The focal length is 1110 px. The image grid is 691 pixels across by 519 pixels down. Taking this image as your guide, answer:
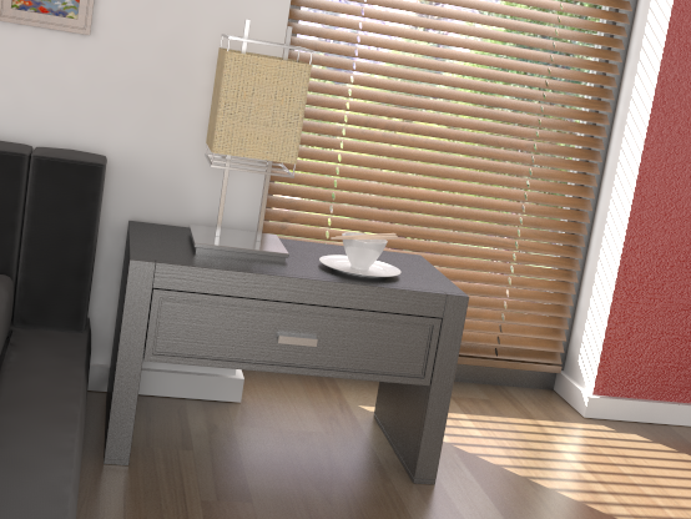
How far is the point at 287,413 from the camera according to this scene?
2.70m

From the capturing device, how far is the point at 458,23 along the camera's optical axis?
298 centimetres

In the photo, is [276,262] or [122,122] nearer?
[276,262]

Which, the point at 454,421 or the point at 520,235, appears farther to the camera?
the point at 520,235

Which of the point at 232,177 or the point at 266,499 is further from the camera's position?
the point at 232,177

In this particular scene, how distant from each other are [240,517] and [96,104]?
1.00 m

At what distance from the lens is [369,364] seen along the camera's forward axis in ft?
7.60

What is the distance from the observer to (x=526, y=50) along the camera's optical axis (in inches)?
117

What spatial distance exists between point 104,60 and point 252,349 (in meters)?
0.76

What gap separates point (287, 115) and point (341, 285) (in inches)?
14.6

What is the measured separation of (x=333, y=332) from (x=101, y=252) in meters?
0.65

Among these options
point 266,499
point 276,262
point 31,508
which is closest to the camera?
point 31,508

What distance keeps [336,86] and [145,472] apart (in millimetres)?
1164

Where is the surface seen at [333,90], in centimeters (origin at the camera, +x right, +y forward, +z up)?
(-3, 289, 44)

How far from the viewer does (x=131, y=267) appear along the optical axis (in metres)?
2.17

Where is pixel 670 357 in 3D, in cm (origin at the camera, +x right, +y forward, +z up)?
(91, 306, -27)

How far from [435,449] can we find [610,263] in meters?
0.92

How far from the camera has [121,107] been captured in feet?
8.30

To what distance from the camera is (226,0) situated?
2.52 m

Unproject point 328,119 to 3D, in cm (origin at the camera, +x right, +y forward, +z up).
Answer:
(-4, 290, 37)

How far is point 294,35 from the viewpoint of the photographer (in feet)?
9.46

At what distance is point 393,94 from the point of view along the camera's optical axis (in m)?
2.94

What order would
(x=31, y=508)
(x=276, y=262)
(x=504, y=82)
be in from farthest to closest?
1. (x=504, y=82)
2. (x=276, y=262)
3. (x=31, y=508)
